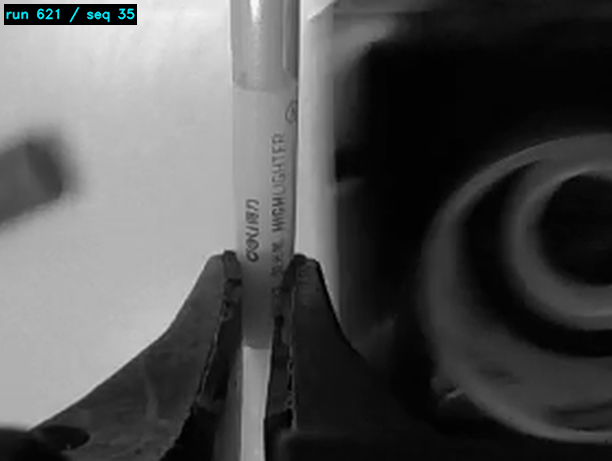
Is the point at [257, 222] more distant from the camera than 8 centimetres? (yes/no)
yes

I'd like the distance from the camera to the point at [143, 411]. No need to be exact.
8 centimetres

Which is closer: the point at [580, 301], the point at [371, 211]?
the point at [371, 211]

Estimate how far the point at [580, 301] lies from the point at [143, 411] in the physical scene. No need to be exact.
19 centimetres

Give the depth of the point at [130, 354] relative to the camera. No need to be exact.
31 centimetres

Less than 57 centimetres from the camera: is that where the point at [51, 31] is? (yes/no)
yes

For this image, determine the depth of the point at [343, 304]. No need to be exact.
20 centimetres

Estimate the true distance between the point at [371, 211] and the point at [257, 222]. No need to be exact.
6 centimetres

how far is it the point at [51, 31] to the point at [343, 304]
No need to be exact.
15 centimetres

